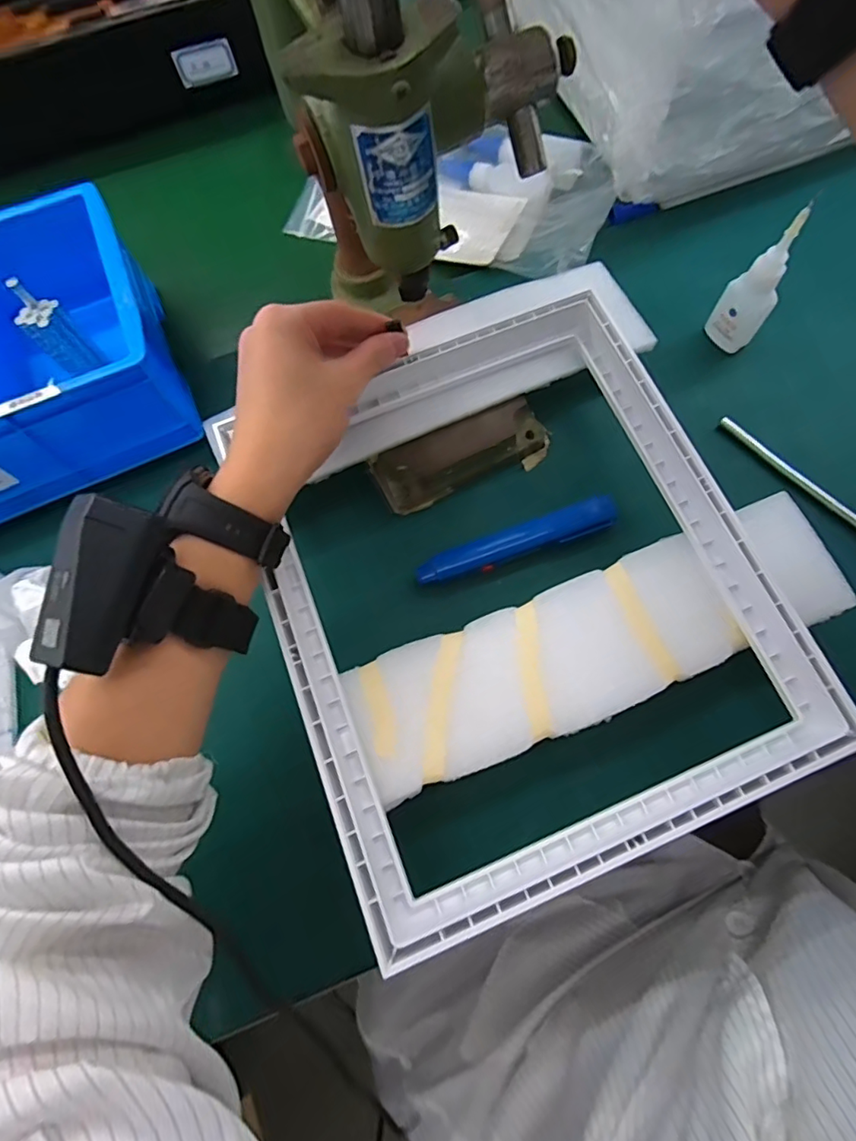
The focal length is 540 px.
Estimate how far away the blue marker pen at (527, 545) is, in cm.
37.9
